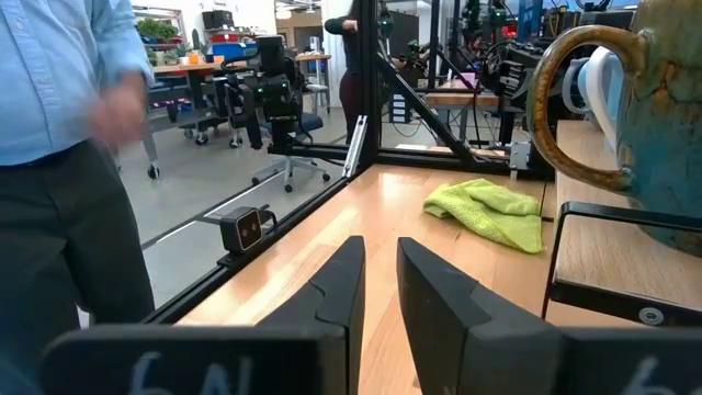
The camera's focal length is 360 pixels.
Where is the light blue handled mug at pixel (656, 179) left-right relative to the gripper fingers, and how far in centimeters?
right 13.2
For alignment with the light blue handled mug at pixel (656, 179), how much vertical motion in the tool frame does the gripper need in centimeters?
up 0.6
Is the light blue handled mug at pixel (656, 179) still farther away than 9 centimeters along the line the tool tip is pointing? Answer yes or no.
No.
